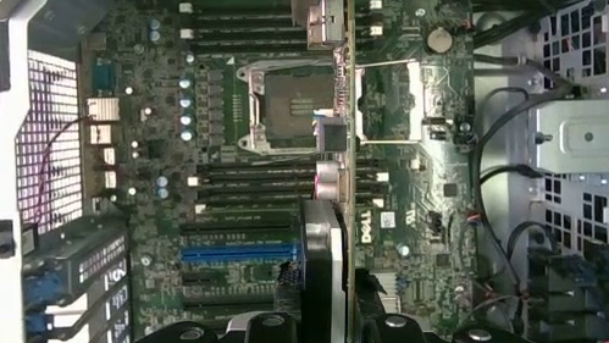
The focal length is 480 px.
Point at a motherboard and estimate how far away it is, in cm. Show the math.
Location: (206, 94)
Edge pixels: (84, 164), (466, 160)
Size in the image = √((466 − 84)² + (164 − 160)²) = 382 px
True size ≈ 30.2 cm
Distance from the camera = focal length × true size / size in the image = 480 × 30.2 / 382 = 37.9 cm
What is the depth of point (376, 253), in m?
0.397
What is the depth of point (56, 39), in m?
0.303
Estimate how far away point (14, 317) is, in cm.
23.7
